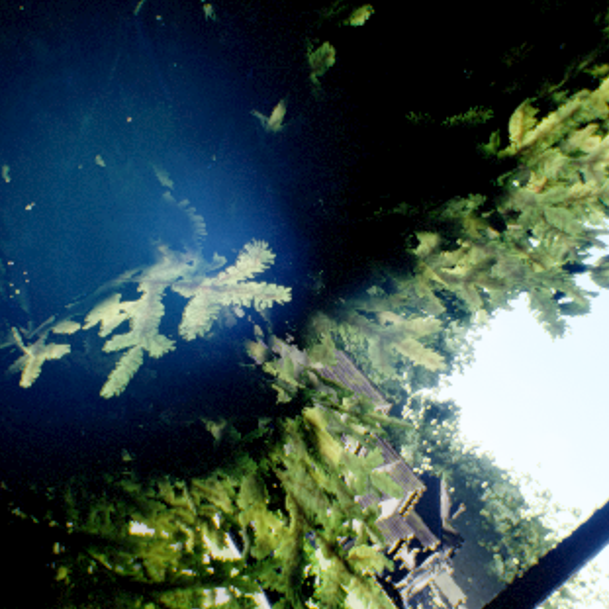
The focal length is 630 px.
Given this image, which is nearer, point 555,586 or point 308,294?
point 308,294

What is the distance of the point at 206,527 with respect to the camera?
329 centimetres

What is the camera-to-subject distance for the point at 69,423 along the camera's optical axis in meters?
2.59

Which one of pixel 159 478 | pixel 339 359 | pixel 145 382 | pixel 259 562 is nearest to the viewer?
pixel 259 562

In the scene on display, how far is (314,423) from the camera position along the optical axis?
127 inches

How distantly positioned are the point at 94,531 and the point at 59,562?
0.62 ft

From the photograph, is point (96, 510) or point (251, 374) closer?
point (96, 510)

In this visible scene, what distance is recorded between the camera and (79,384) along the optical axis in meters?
2.71

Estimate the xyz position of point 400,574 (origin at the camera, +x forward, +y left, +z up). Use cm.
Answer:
(6018, -923, -2593)

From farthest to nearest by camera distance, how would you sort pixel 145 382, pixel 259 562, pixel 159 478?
pixel 145 382
pixel 159 478
pixel 259 562

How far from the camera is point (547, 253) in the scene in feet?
11.2

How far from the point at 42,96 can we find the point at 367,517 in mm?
3326

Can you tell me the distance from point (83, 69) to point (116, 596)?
2276 mm

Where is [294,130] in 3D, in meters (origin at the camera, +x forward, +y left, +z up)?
(2.52, 0.04, 0.70)

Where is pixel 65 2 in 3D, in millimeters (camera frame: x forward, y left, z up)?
(2788, 1059, 1339)

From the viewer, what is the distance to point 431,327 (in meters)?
3.12

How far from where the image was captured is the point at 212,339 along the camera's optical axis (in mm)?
4117

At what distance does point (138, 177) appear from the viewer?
2.58m

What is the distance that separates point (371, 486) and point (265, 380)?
1.81m

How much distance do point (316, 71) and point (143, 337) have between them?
4.21 ft

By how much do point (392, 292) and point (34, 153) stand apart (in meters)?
2.15

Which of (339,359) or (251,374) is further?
(339,359)

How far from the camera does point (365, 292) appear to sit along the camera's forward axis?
356 cm
